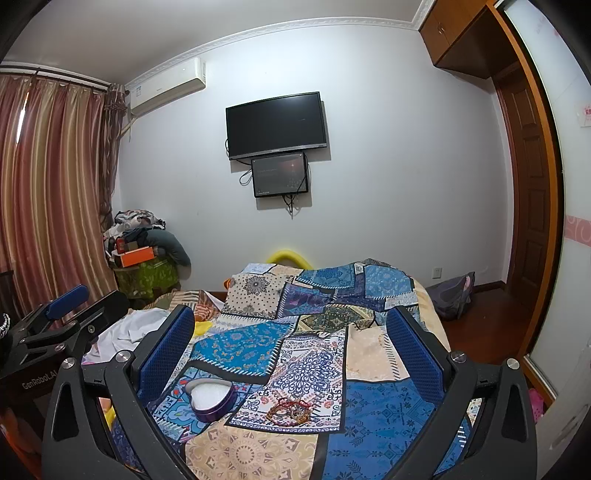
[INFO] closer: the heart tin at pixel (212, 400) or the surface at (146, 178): the heart tin at pixel (212, 400)
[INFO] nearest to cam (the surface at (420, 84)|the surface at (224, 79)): the surface at (420, 84)
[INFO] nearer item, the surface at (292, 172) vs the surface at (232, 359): the surface at (232, 359)
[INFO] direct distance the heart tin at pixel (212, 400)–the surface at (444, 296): 1.65 m
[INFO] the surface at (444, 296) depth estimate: 1.36 m
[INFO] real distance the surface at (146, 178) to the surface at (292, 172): 1.44 m
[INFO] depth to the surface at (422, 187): 1.49 m
